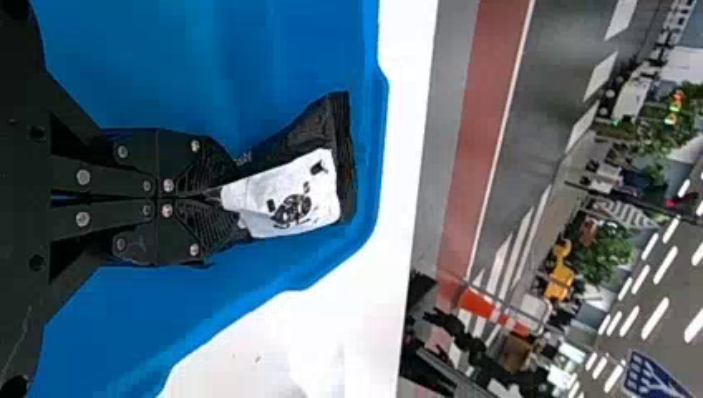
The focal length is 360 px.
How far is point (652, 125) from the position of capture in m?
7.381

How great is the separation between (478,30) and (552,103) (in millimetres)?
2707

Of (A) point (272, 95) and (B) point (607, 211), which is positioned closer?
(A) point (272, 95)

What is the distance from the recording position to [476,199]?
329.4cm

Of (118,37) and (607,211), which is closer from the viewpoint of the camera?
(118,37)

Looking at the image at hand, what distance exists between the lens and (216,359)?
0.304 meters

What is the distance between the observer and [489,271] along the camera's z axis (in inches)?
190.05

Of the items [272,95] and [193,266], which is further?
[272,95]

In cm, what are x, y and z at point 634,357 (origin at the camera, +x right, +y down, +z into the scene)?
(243.7, 138.2, 306.8)

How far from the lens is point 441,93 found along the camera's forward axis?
207.8 cm

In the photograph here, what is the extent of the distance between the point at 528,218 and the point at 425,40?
592.1cm

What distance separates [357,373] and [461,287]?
372.8 centimetres

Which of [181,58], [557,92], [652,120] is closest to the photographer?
[181,58]

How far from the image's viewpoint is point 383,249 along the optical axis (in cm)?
47.1

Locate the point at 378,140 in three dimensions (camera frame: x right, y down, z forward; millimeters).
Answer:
(17, -37, 233)

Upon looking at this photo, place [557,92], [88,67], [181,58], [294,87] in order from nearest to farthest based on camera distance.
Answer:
[88,67], [181,58], [294,87], [557,92]

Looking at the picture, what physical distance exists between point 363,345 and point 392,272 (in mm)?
119

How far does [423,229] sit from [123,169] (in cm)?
252.5

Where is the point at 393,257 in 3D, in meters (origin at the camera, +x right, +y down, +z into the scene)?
(0.059, 0.085, 0.504)

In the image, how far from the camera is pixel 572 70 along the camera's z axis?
449.8 cm

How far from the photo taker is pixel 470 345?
1818 mm

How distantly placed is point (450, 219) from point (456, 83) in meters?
1.166

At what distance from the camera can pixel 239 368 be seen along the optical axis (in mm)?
331
